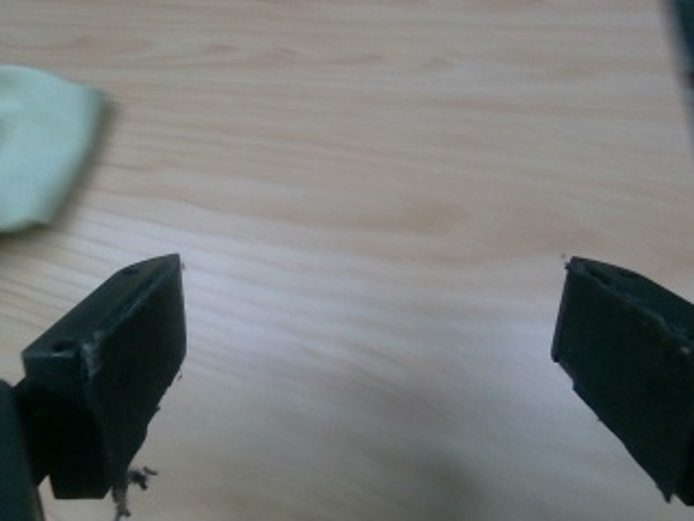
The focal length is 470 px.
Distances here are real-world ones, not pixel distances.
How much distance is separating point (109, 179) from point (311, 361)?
0.438ft

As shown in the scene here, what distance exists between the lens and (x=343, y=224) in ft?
0.628

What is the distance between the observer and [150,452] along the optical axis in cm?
14.5

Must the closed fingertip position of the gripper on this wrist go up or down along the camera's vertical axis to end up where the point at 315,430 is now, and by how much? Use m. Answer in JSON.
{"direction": "down", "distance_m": 0.045}

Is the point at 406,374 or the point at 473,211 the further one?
the point at 473,211

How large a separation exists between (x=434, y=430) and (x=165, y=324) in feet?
0.311

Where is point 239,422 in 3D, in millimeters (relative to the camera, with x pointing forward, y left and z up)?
(150, 35, -52)

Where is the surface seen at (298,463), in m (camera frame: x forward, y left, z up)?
(0.143, 0.015, -0.062)

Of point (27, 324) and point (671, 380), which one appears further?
point (27, 324)

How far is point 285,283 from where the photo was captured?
17.8 cm

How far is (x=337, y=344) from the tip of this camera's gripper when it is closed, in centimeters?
5.6

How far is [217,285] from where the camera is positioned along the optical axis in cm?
17.8

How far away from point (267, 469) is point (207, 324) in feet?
0.183

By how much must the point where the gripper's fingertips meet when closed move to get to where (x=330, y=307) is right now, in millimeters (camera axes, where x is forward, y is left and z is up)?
(59, 9, -8)

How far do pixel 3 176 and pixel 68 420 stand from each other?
0.211 metres

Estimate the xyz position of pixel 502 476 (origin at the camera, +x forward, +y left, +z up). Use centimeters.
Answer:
(13.9, -4.5, -6.3)

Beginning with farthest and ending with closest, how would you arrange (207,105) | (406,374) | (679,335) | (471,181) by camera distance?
1. (207,105)
2. (471,181)
3. (406,374)
4. (679,335)

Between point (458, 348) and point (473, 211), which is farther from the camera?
point (473, 211)

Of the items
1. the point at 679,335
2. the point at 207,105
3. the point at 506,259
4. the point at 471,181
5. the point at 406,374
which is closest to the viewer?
the point at 679,335

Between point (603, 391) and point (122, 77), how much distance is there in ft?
0.898

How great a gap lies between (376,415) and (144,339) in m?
0.092

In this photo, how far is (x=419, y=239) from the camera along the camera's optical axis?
7.31 inches

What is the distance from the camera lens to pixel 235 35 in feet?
0.888

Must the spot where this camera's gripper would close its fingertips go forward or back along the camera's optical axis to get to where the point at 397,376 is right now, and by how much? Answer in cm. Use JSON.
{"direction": "forward", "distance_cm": 4.4}

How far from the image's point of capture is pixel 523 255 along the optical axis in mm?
181

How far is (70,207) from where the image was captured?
20.5 cm

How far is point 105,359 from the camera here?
66mm
